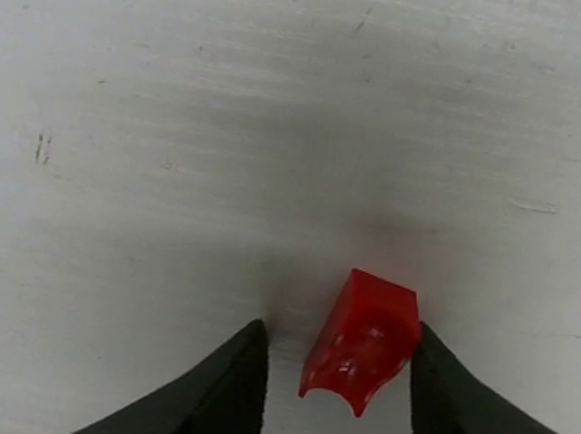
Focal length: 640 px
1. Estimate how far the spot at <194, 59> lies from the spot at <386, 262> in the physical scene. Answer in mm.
58mm
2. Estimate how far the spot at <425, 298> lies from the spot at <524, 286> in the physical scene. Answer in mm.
23mm
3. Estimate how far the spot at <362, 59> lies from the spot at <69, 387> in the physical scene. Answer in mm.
108mm
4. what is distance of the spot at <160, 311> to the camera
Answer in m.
0.152m
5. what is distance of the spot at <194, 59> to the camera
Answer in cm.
12.9cm
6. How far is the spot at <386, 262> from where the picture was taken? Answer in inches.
5.5in
